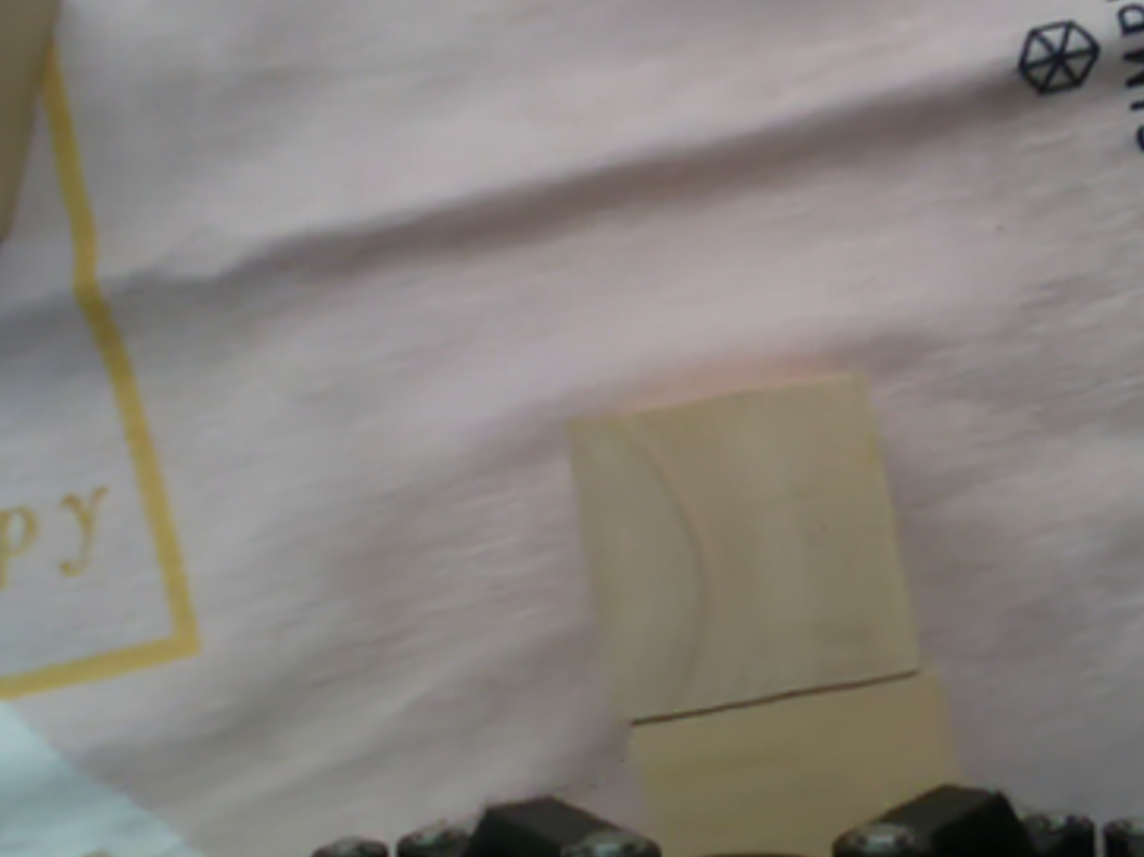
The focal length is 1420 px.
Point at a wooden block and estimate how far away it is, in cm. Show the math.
Pixel: (739, 521)
Edges: (592, 574), (893, 519)
Apparent size = √((893 - 592)² + (574 - 519)²) = 306 px
Real size ≈ 5.9 cm
Depth = focal length · real size / apparent size = 1420 · 5.9 / 306 = 27.4 cm
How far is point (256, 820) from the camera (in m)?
0.328
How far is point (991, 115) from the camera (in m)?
0.331
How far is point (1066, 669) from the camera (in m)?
0.330
